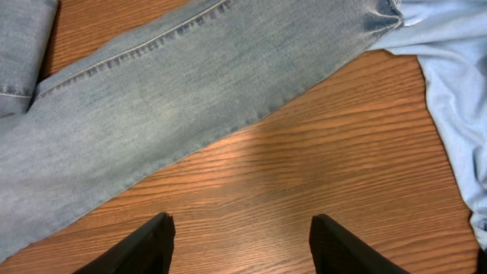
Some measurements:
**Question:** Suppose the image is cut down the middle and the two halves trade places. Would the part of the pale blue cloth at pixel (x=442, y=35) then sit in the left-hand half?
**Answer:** yes

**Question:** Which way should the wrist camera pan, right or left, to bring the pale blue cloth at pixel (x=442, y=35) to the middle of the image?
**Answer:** right

